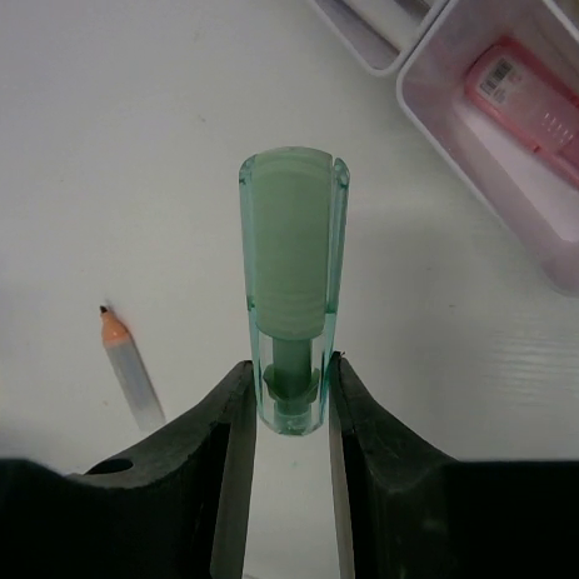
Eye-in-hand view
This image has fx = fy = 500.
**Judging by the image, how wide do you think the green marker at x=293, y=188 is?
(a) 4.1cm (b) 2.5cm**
b

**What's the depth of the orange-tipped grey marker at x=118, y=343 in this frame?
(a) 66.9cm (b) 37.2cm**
b

